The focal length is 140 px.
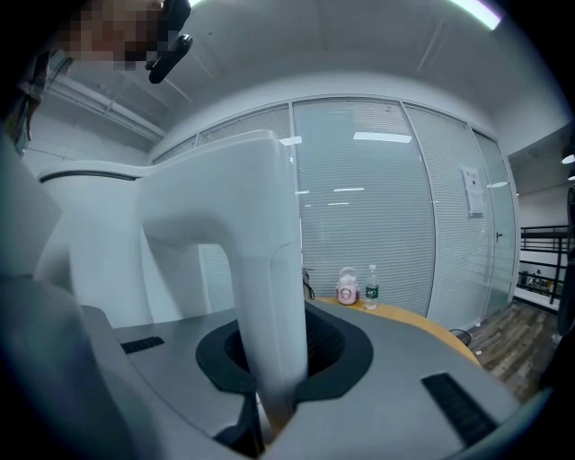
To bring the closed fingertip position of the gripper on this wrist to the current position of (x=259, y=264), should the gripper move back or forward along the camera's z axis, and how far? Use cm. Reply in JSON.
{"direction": "back", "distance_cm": 5.6}

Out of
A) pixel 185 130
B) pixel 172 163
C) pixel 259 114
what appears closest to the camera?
pixel 172 163

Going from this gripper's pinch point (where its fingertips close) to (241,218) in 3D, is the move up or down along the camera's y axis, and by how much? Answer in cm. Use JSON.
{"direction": "up", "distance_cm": 5.7}

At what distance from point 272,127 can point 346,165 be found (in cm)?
70.6

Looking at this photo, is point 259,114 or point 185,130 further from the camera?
point 185,130

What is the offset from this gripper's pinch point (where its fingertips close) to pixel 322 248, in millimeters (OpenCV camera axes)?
(232, 71, 778)

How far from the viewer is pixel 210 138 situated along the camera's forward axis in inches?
44.39

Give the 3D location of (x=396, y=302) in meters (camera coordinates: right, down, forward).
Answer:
(0.758, 0.512, 0.745)

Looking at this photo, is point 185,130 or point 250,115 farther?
point 185,130

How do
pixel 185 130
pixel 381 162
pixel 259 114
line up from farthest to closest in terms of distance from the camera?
pixel 185 130
pixel 259 114
pixel 381 162

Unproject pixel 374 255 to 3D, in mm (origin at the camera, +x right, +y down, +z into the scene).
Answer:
(560, 170, 804)

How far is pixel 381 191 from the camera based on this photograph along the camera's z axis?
0.805 meters

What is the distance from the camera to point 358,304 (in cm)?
61.9

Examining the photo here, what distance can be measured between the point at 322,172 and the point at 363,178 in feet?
0.954

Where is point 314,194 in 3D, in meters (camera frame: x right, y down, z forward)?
(0.177, -0.243, 0.908)

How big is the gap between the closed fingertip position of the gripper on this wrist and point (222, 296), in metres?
1.201

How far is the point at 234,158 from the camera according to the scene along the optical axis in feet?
0.164

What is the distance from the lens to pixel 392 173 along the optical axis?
0.786m

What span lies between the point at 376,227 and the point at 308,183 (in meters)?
0.551

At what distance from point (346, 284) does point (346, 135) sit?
103.2 cm

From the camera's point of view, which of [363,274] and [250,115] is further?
[250,115]

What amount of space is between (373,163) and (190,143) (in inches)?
71.20

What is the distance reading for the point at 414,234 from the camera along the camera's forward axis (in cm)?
74.0

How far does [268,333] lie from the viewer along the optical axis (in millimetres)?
51

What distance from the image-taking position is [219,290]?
1.035 m

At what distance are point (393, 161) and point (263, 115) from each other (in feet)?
3.798

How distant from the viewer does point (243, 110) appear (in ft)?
3.449
